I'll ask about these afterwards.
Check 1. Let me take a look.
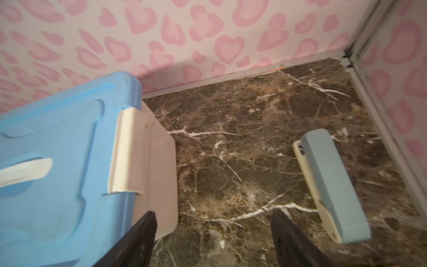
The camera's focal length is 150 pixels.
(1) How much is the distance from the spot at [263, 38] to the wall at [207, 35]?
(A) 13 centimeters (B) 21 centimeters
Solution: (A) 13 centimeters
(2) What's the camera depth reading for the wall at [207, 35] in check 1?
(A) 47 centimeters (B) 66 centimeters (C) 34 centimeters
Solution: (C) 34 centimeters
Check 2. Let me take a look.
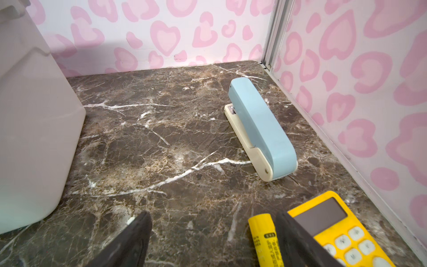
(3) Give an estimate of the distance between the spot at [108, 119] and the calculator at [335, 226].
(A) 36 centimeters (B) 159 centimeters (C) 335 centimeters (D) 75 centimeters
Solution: (A) 36 centimeters
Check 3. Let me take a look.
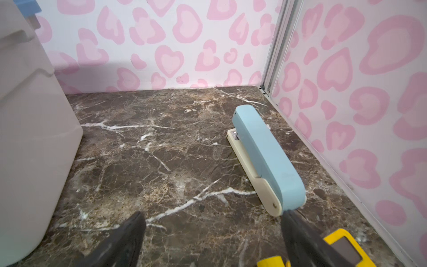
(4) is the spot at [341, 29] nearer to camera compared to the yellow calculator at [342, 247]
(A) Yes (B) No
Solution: (B) No
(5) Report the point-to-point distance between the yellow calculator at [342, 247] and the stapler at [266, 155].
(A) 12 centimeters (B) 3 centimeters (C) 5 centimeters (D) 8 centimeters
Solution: (A) 12 centimeters
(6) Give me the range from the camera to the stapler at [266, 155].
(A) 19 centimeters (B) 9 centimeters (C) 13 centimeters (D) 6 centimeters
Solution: (A) 19 centimeters
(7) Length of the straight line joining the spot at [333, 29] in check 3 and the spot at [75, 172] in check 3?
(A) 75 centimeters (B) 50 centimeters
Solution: (B) 50 centimeters
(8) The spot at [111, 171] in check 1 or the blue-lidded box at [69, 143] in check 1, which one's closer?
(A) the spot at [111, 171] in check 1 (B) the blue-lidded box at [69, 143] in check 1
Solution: (A) the spot at [111, 171] in check 1
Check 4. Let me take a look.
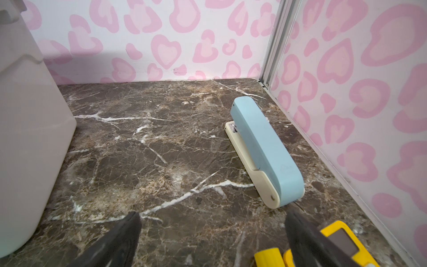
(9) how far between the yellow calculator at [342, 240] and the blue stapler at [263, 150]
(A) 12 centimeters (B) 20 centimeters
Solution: (A) 12 centimeters
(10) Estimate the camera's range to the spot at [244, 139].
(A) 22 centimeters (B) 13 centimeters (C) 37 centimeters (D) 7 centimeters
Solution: (A) 22 centimeters
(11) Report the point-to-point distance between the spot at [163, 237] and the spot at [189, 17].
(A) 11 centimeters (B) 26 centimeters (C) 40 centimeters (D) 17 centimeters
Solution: (C) 40 centimeters
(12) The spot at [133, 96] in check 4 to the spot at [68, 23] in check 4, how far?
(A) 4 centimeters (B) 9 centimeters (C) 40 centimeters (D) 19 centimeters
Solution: (D) 19 centimeters
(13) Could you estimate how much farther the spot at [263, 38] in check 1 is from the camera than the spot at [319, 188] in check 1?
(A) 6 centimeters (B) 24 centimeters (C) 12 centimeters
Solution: (C) 12 centimeters
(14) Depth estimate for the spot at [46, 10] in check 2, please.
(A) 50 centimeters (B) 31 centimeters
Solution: (B) 31 centimeters
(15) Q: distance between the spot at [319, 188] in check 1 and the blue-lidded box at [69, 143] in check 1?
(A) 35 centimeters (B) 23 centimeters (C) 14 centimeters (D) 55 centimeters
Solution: (A) 35 centimeters
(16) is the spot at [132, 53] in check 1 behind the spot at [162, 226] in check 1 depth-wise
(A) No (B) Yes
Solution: (B) Yes
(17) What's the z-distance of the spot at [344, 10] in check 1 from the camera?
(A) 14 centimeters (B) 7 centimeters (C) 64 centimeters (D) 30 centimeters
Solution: (D) 30 centimeters
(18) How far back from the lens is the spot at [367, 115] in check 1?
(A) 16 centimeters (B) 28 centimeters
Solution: (B) 28 centimeters
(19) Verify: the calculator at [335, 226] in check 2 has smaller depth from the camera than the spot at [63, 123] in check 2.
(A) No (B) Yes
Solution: (B) Yes
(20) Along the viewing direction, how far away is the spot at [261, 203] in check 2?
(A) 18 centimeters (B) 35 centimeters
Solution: (A) 18 centimeters
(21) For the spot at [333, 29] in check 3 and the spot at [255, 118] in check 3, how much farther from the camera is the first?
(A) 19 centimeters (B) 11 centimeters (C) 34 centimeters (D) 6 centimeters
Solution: (D) 6 centimeters
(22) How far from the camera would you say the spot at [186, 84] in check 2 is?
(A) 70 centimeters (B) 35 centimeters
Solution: (B) 35 centimeters
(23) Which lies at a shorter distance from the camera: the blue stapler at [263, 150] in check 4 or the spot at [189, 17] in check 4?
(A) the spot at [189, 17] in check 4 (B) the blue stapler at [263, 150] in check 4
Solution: (B) the blue stapler at [263, 150] in check 4
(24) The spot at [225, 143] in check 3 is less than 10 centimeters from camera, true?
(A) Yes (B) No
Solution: (B) No
